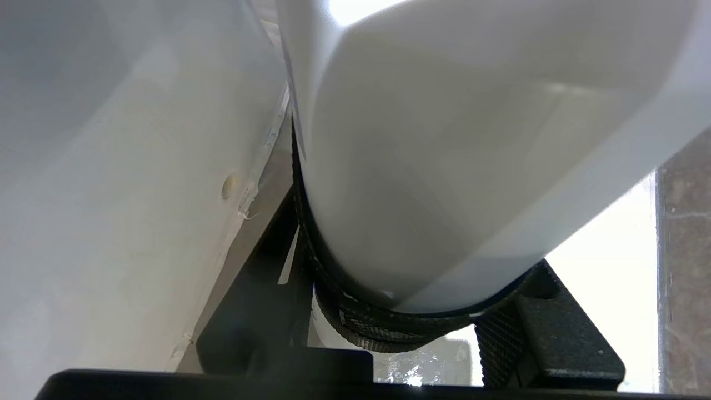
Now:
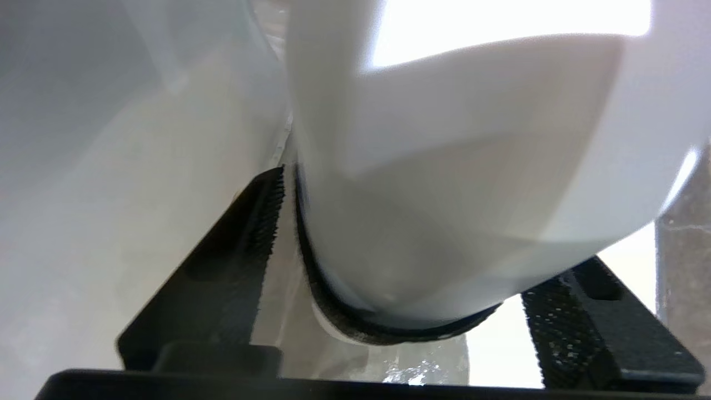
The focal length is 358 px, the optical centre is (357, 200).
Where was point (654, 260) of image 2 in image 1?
[655, 249]
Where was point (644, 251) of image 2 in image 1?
[645, 239]
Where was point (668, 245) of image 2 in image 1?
[670, 234]
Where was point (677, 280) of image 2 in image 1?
[679, 268]
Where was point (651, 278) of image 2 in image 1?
[652, 266]
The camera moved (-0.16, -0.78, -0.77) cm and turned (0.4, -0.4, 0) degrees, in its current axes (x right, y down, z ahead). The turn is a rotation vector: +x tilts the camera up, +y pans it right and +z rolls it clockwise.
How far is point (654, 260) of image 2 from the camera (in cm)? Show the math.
Same point in image 1: (655, 249)
Lens distortion: small
Without the rotation = (655, 249) rotated by (-0.4, 0.4, 0) degrees = (660, 252)
Disparity in y = 252 - 260 = -8 px, too small to triangulate
Depth: about 27.9 cm
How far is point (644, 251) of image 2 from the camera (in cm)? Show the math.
Same point in image 1: (645, 239)
Lens distortion: small
Without the rotation = (645, 239) rotated by (-0.4, 0.4, 0) degrees = (649, 242)
Disparity in y = 242 - 251 = -9 px, too small to triangulate
Depth: about 28.2 cm
